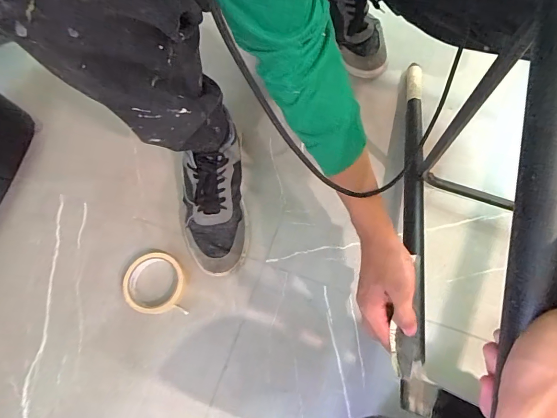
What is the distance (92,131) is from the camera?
28.42 inches

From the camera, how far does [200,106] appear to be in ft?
1.331

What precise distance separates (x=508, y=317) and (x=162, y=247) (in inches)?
21.01

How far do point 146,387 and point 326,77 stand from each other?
20.28 inches

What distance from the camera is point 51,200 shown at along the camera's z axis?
0.673m

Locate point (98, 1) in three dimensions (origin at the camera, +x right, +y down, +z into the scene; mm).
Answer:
(-108, -126, 224)

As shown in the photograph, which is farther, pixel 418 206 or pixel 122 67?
pixel 418 206

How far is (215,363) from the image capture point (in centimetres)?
56.3

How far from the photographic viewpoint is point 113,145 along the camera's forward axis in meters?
0.686

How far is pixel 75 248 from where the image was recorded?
25.18 inches

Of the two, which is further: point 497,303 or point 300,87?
point 497,303

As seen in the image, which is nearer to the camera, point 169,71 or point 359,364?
point 169,71

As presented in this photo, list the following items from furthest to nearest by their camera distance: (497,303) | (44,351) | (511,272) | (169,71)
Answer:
(44,351) → (497,303) → (169,71) → (511,272)

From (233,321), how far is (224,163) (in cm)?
25.2

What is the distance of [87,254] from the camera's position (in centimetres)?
63.6

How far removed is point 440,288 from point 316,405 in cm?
26.9

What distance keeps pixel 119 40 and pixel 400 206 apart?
447 millimetres

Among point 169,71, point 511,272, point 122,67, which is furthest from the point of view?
point 169,71

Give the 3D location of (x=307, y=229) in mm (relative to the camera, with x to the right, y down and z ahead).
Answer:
(51, 35, 613)

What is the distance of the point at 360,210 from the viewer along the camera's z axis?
16.42 inches

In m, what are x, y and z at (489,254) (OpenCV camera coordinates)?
(0.350, 0.076, 0.569)

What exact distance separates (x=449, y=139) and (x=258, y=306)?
377 mm

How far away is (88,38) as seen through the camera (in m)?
0.246
